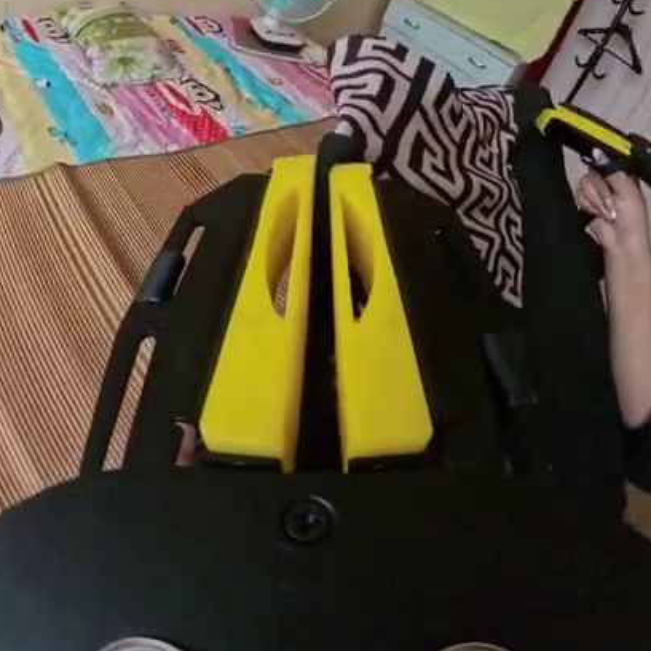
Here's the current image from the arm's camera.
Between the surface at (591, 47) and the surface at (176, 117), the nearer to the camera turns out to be the surface at (176, 117).
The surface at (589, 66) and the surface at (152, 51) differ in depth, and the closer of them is the surface at (152, 51).
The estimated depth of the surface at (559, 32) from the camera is 202 centimeters.
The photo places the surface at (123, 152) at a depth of 93 centimeters.
